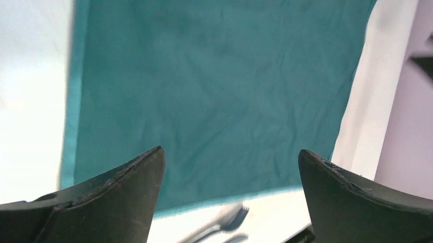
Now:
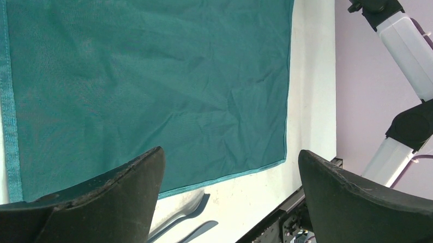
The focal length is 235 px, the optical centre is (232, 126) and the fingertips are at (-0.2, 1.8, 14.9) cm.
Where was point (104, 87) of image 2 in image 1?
[171, 86]
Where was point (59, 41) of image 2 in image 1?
[136, 31]
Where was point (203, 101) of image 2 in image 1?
[263, 110]
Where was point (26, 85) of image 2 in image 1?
[96, 77]
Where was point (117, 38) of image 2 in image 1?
[193, 32]
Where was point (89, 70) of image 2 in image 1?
[160, 66]
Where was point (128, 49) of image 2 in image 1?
[202, 47]
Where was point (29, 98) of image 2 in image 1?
[96, 92]
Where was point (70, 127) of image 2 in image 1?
[130, 127]
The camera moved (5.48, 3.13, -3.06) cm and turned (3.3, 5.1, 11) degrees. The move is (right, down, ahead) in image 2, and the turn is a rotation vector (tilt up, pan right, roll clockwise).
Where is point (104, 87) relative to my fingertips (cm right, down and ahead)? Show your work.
In image 1: (171, 86)
Lens distortion: small
With the camera's turn undone = (171, 86) rotated by (-3.3, -5.1, -11) degrees = (143, 113)
Disparity in x = 143 - 104 = 39 px
Pixels from centre = 143 - 232 = -89 px
Depth = (focal length * move right - pixels from centre * move ahead) / disparity = (235 * 5.48 - (-89) * (-3.06)) / 39 = (1287.8 - 272.34) / 39 = 1015.46 / 39 = 26.0 cm
Right of the camera = (x - centre x) * depth / focal length = (104 - 232) * 26.0 / 235 = -14.2 cm
Down from the camera = (y - centre y) * depth / focal length = (87 - 126) * 26.0 / 235 = -4.3 cm
Offset = (right, down, depth) - fingertips = (-14.2, -4.3, 26.0) - (-0.2, 1.8, 14.9) = (-14.0, -6.1, 11.1) cm
Between the fingers? no
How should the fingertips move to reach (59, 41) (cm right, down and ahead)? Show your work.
In image 1: (136, 31)
Lens distortion: small
With the camera's turn undone = (136, 31) rotated by (-3.3, -5.1, -11) degrees = (97, 65)
Disparity in x = 97 - 59 = 38 px
Pixels from centre = 97 - 232 = -135 px
Depth = (focal length * move right - pixels from centre * move ahead) / disparity = (235 * 5.48 - (-135) * (-3.06)) / 38 = (1287.8 - 413.1) / 38 = 874.7 / 38 = 23.0 cm
Right of the camera ~ -17.1 cm
Down from the camera ~ -8.5 cm
Offset = (right, down, depth) - fingertips = (-17.1, -8.5, 23.0) - (-0.2, 1.8, 14.9) = (-16.9, -10.3, 8.1) cm
Between the fingers? no
